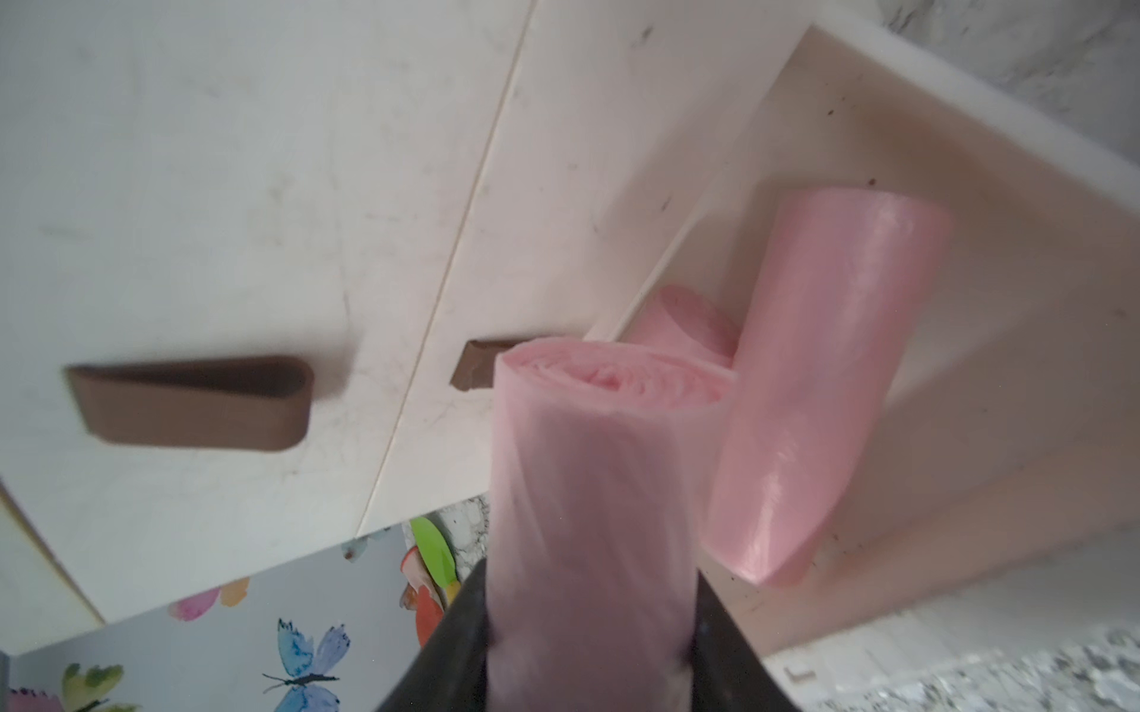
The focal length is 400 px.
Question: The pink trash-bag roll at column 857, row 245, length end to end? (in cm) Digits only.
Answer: 13.0

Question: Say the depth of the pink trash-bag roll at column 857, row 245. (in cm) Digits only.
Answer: 12.1

